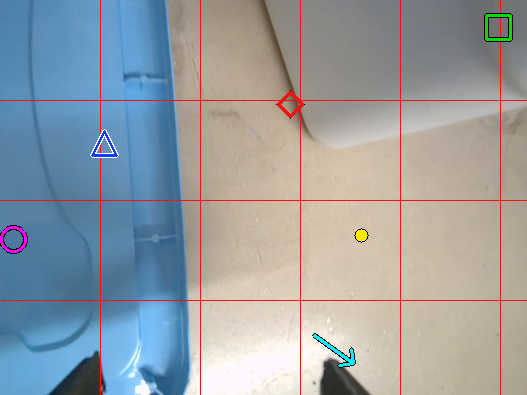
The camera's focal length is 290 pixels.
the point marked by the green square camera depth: 3.3 in
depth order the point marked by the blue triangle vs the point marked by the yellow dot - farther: the point marked by the yellow dot
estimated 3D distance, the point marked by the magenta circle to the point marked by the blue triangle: 2.3 in
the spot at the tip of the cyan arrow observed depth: 7.6 in
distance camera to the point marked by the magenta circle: 4.5 in
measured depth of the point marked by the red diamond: 7.3 in
